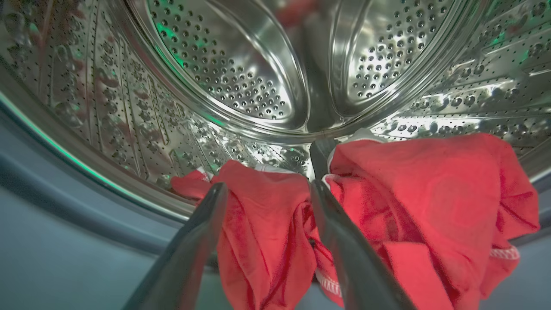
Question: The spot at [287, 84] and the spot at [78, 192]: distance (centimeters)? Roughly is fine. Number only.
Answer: 30

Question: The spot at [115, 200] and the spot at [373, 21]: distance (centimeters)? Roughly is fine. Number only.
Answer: 35

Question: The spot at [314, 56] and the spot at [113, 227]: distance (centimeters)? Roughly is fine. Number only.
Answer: 31

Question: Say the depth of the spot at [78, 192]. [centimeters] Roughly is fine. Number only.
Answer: 13

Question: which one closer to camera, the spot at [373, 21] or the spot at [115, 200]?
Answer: spot at [115, 200]

